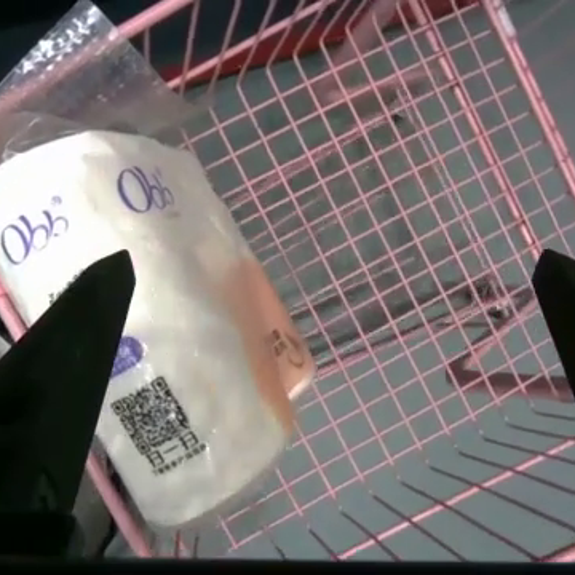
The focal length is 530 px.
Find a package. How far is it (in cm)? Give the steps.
Position in the image: (88, 192)
Opposite edges: (18, 84), (255, 484)
Apparent size = sqrt((255 - 18)^2 + (484 - 84)^2) = 465 px
True size ≈ 19.0 cm
Distance from the camera = focal length * true size / apparent size = 530 * 19.0 / 465 = 21.7 cm
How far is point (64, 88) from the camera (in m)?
0.219
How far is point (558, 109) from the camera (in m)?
1.042
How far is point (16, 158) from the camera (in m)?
0.200
